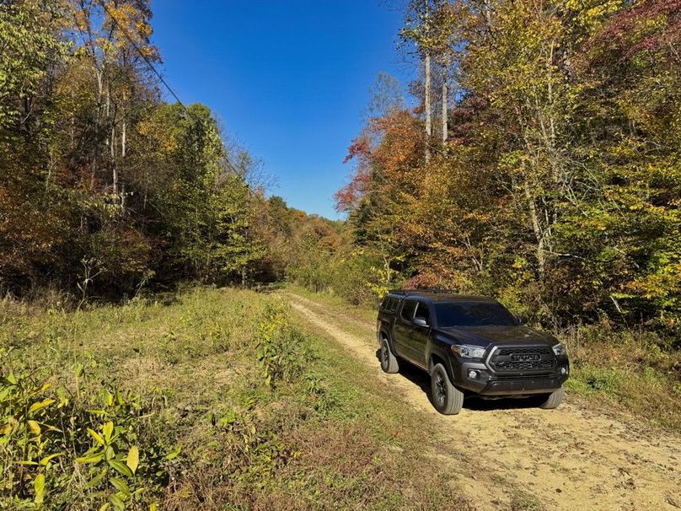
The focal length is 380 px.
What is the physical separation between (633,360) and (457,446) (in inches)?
192

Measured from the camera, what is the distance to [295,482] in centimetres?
361

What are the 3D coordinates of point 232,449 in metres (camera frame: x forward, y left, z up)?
(3.82, 1.08, -1.94)

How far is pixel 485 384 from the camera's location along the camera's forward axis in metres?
5.50

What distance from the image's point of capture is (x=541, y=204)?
1161 centimetres

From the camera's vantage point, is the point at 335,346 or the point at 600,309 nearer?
the point at 600,309

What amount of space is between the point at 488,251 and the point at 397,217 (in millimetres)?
4441

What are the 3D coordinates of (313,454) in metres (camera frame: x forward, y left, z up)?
(4.14, 0.29, -2.15)

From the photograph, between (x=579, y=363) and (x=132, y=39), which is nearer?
(x=579, y=363)

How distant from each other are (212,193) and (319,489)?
24587 millimetres

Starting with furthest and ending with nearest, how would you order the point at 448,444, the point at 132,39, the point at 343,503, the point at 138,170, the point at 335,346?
the point at 138,170, the point at 132,39, the point at 335,346, the point at 448,444, the point at 343,503

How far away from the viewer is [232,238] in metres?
25.9

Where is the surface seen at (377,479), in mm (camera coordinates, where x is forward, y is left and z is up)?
(3910, -374, -2281)

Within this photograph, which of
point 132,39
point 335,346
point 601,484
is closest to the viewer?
point 601,484

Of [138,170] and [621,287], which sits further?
[138,170]

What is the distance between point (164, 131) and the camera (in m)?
29.2

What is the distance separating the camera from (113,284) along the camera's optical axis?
1905 cm

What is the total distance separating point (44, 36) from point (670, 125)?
15.6 meters

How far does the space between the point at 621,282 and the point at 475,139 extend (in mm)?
7798

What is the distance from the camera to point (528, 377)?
564 centimetres

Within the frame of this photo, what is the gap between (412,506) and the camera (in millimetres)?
3578

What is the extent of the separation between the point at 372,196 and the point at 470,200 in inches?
357

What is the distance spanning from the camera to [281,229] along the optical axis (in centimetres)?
4350
